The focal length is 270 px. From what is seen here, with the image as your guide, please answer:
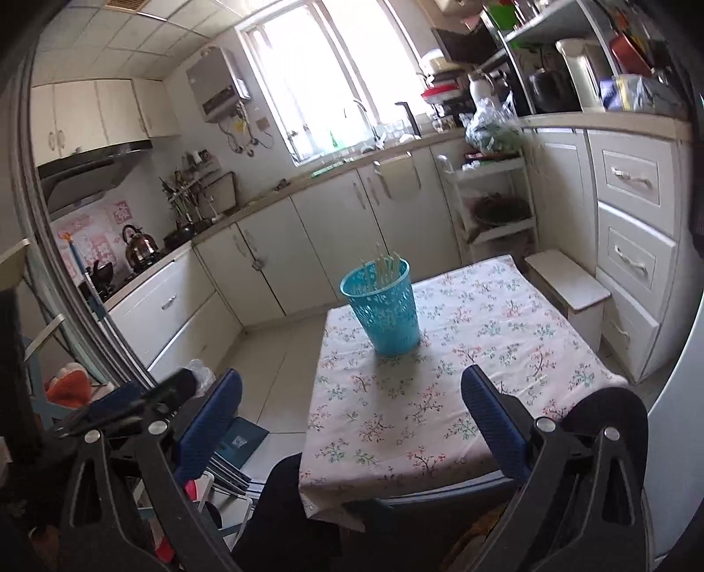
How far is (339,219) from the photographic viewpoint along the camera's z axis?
1.363 metres

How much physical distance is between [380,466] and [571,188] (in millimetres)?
966

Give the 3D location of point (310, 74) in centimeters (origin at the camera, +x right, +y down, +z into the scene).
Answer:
(-29.7, -156.2, 142.5)

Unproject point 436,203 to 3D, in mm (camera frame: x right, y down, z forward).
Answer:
(421, -459, 1255)

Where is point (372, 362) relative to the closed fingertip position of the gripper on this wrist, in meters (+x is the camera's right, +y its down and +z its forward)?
(0.040, 0.100, 0.409)

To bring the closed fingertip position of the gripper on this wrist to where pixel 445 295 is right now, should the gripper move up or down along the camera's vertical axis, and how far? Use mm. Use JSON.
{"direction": "up", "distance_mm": 36}

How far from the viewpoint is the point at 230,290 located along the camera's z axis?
1.655 m

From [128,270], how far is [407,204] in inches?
73.69

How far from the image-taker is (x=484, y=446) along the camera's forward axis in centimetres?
28.8

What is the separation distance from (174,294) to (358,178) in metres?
1.181

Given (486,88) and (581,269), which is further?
(486,88)

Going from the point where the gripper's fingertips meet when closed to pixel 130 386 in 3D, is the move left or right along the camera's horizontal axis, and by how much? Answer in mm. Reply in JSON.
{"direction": "left", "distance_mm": 198}

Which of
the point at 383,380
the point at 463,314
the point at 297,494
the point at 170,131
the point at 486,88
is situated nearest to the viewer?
the point at 297,494

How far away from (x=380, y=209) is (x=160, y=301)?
4.134 ft

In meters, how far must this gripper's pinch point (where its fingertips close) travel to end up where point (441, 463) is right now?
0.279

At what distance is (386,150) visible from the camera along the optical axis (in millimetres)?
1141

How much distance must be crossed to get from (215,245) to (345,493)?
155.5cm

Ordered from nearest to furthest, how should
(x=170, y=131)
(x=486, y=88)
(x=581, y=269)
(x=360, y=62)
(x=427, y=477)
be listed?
(x=427, y=477), (x=581, y=269), (x=486, y=88), (x=360, y=62), (x=170, y=131)

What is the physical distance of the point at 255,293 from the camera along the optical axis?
165.1 cm

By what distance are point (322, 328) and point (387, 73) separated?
1.769 m

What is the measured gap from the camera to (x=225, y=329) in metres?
1.634

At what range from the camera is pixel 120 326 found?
90.6cm

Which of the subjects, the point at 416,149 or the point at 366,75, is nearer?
the point at 416,149

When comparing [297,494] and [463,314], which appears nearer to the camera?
[297,494]

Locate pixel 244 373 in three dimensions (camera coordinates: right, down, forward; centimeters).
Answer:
(-63.0, 45.7, 144.5)

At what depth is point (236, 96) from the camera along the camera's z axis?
1.314m

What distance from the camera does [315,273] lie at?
5.055 feet
